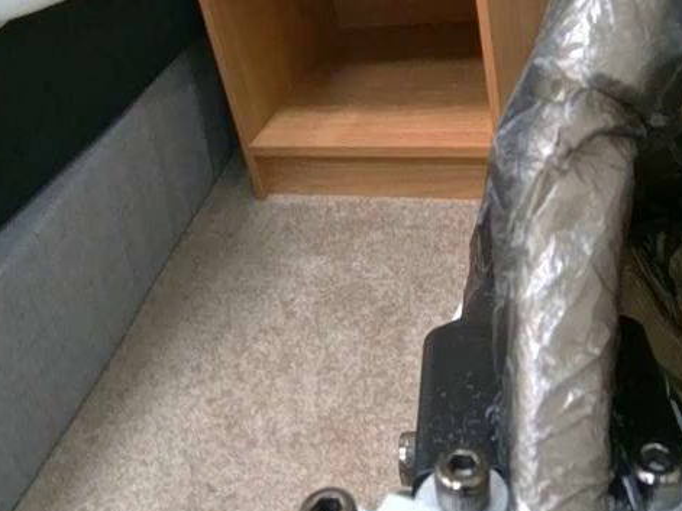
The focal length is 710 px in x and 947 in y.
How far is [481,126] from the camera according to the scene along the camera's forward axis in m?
0.795

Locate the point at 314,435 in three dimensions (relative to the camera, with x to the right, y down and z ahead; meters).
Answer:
(-0.022, 0.122, 0.649)

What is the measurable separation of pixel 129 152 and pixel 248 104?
0.145 meters

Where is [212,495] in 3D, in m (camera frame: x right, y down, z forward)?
(-0.110, 0.158, 0.644)

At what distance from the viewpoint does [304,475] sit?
626 mm

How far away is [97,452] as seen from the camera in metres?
0.729

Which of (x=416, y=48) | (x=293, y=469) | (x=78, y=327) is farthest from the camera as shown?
(x=416, y=48)

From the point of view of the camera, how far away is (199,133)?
935 millimetres

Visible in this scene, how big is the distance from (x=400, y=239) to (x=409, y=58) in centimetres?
24.1

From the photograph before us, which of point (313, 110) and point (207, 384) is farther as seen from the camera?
point (313, 110)

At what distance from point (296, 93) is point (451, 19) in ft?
0.747

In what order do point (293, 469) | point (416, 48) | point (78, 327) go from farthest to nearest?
point (416, 48) > point (78, 327) > point (293, 469)

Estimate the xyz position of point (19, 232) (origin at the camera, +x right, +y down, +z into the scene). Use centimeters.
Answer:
(-29.7, -1.6, 72.1)

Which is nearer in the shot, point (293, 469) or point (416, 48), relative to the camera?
point (293, 469)

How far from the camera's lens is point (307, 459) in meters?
0.632

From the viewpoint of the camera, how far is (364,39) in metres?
1.019

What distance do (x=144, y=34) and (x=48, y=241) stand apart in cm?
21.2

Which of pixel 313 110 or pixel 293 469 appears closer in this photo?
pixel 293 469

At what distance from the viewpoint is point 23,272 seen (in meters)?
0.718

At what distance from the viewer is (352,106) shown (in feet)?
2.978

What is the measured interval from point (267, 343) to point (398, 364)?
5.93 inches

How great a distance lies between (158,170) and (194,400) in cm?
23.8

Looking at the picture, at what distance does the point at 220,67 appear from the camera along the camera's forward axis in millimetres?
862
